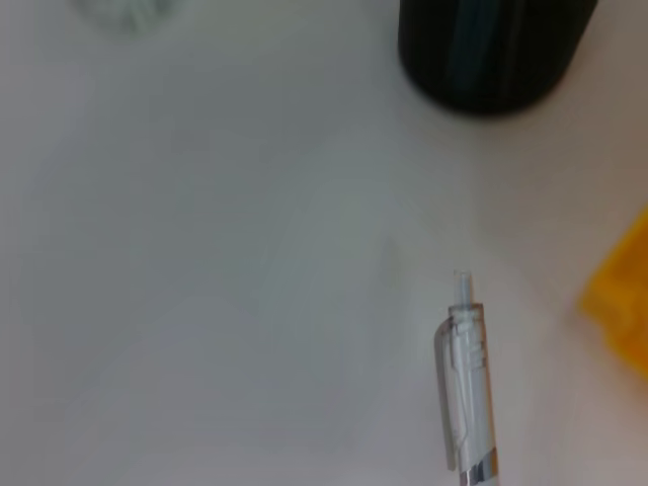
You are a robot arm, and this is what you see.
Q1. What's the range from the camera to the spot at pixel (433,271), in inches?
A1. 10.8 inches.

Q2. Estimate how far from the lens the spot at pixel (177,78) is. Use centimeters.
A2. 33.0 centimeters.

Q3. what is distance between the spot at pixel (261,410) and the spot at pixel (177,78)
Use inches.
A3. 7.2 inches.

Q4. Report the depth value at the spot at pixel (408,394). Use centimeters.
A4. 25.6 centimeters.

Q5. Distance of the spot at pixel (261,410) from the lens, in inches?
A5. 10.2 inches.

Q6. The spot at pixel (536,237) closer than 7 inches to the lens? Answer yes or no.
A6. No.

